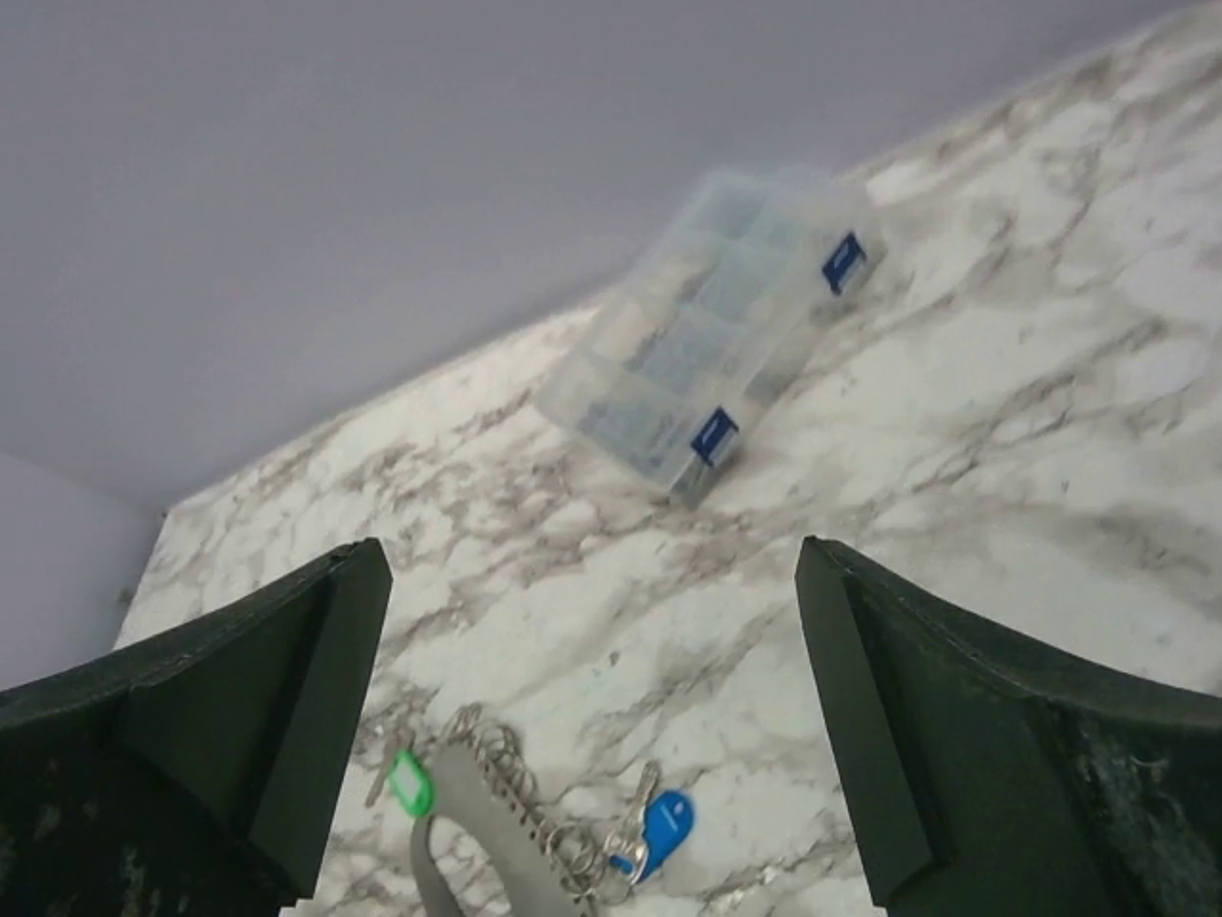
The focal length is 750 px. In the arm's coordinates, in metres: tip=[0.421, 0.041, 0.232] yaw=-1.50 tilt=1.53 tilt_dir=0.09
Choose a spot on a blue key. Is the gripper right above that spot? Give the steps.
Blue key: pixel (673, 812)
Where the gripper would land: (914, 790)
Offset right in the picture ~ -0.109 m
Offset up in the picture ~ 0.007 m (measured parallel to the ground, though from here the point appears below the landing spot)
Picture right, in the arm's axes = (cos(yaw), sin(yaw)) = (cos(-1.50), sin(-1.50)) = (0.071, -0.997)
Picture up, in the arm's axes = (-sin(yaw), cos(yaw)) = (0.997, 0.071)
Move = offset right * picture right + offset up * picture up = -0.109 * (0.071, -0.997) + 0.007 * (0.997, 0.071) = (-0.001, 0.109) m
Goal = tip + move = (0.421, 0.041) + (-0.001, 0.109) = (0.420, 0.150) m
Distance to move = sqrt((-0.001)**2 + 0.109**2) = 0.109 m
Lined up (within 0.02 m)? 0.109 >= 0.02, so no
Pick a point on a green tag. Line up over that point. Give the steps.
Green tag: pixel (409, 778)
Where the gripper would land: (914, 790)
Offset right in the picture ~ -0.286 m
Offset up in the picture ~ 0.048 m
Picture right, in the arm's axes = (cos(yaw), sin(yaw)) = (cos(-1.50), sin(-1.50)) = (0.071, -0.997)
Picture up, in the arm's axes = (-sin(yaw), cos(yaw)) = (0.997, 0.071)
Move = offset right * picture right + offset up * picture up = -0.286 * (0.071, -0.997) + 0.048 * (0.997, 0.071) = (0.028, 0.289) m
Goal = tip + move = (0.421, 0.041) + (0.028, 0.289) = (0.449, 0.330) m
Distance to move = sqrt(0.028**2 + 0.289**2) = 0.290 m
Lined up to begin with (within 0.02 m)? 0.290 >= 0.02, so no
